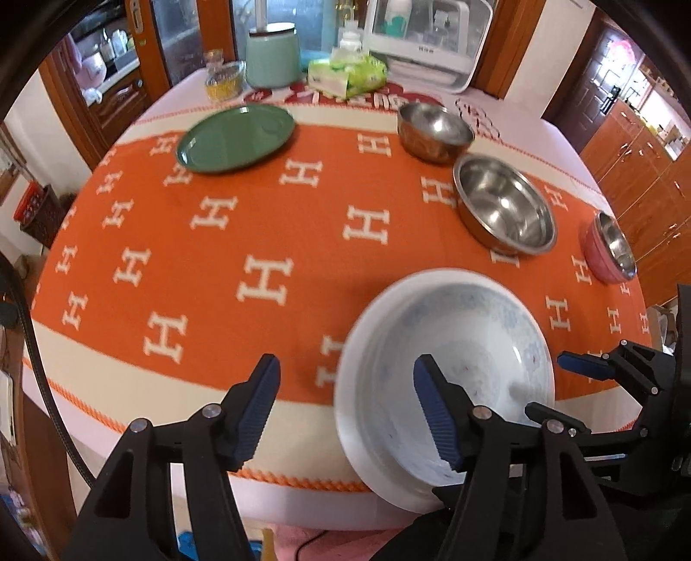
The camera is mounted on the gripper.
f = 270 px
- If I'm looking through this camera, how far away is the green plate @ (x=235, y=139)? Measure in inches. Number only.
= 12.2
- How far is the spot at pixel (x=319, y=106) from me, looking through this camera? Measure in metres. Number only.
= 0.364
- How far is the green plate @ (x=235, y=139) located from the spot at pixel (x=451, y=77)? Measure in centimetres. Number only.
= 48.4
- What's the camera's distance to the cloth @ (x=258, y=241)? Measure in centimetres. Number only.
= 25.2
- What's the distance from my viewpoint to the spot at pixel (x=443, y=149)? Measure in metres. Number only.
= 0.277
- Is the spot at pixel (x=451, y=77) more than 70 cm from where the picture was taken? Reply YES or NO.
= NO
